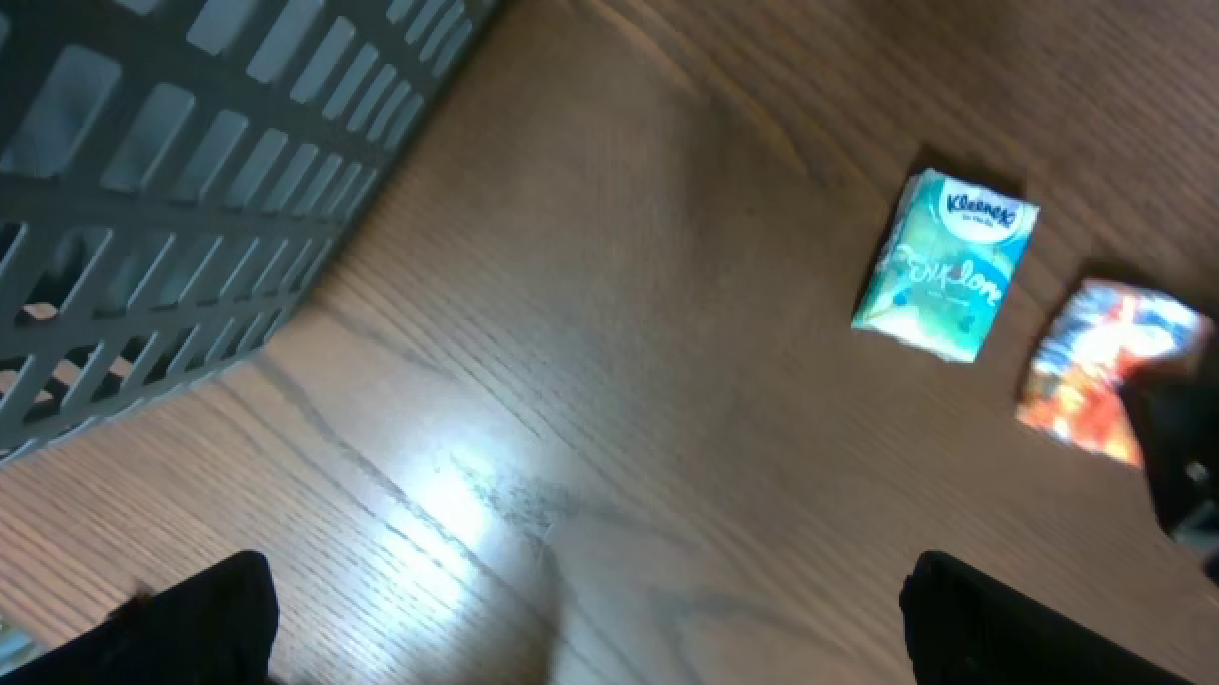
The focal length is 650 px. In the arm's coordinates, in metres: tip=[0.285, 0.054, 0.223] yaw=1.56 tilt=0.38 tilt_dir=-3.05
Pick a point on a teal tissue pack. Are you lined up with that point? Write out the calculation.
Teal tissue pack: at (963, 227)
Spot straight below the gripper: (600, 391)
Gap right in the picture ≈ 0.157 m
Gap up in the picture ≈ 0.079 m
Picture right, in the arm's axes = (cos(yaw), sin(yaw)) = (cos(1.56), sin(1.56)) = (0.011, 1.000)
Picture up, in the arm's axes = (-sin(yaw), cos(yaw)) = (-1.000, 0.011)
Move = gap right × picture right + gap up × picture up = 0.157 × (0.011, 1.000) + 0.079 × (-1.000, 0.011) = (-0.077, 0.158) m
Target = tip + move = (0.285, 0.054) + (-0.077, 0.158) = (0.208, 0.212) m
Distance to move = √((-0.077)² + 0.158²) = 0.176 m
Lined up (within 0.02 m)? 0.176 ≥ 0.02, so no
